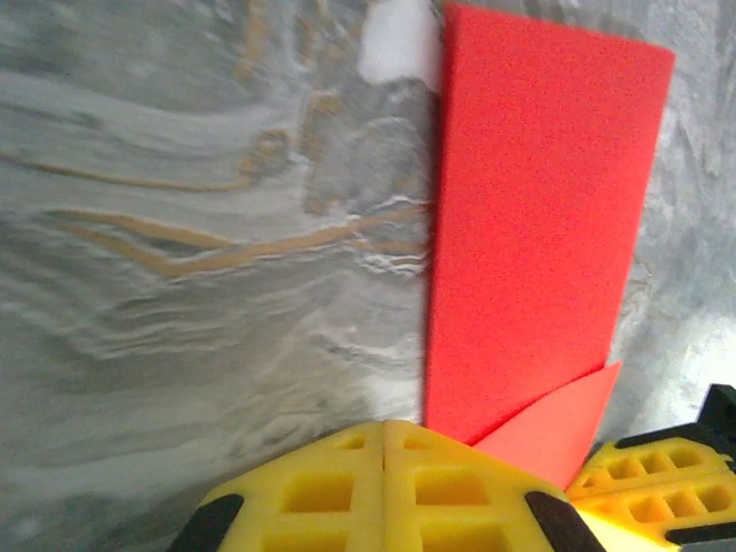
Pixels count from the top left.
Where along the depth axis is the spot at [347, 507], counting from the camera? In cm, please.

Maybe 7.2 cm.

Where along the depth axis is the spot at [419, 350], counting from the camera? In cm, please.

Looks like 10.0 cm.

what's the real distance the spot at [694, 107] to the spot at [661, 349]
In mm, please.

About 121 mm, straight-line.

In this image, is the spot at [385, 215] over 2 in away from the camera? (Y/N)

Y

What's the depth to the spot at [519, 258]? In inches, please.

Maybe 4.4 in.

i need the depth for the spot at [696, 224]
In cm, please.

Roughly 22.2 cm from the viewpoint.

